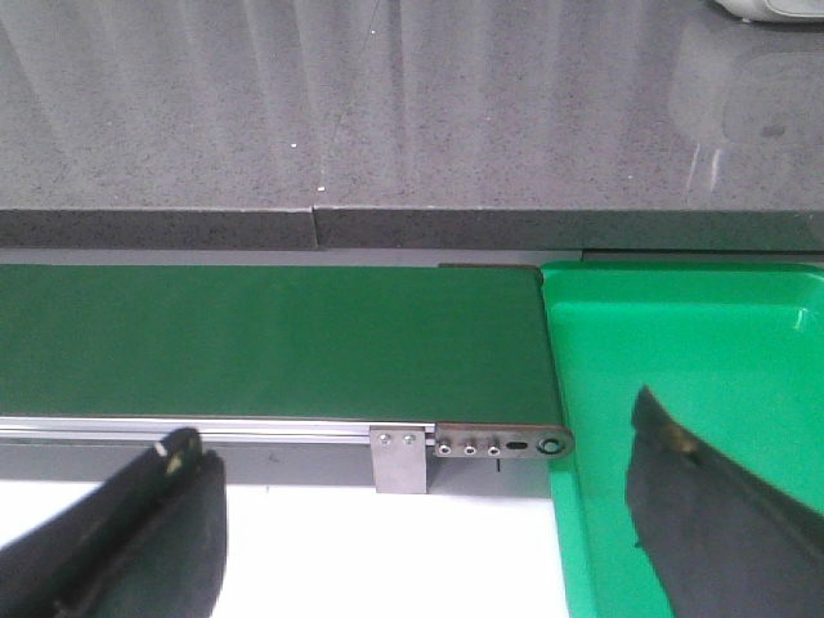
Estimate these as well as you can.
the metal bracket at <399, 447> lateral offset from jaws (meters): left: 0.01
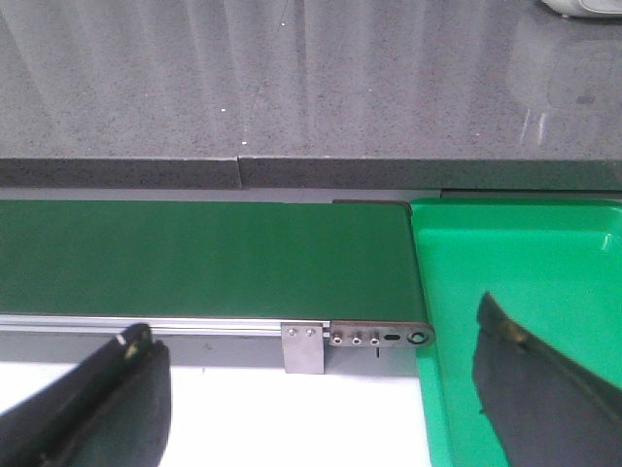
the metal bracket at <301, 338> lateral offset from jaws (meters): left: 0.01
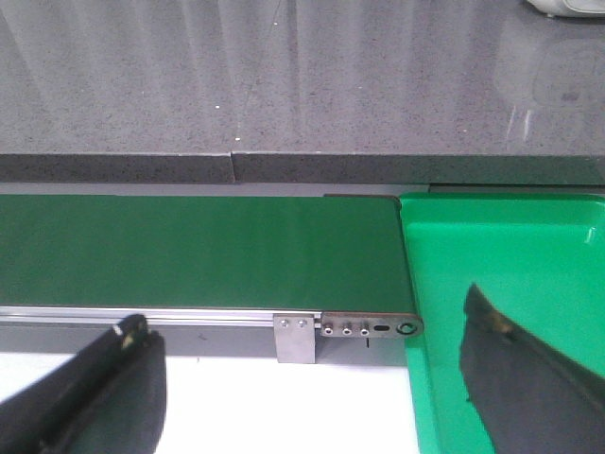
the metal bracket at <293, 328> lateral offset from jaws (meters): left: 0.01
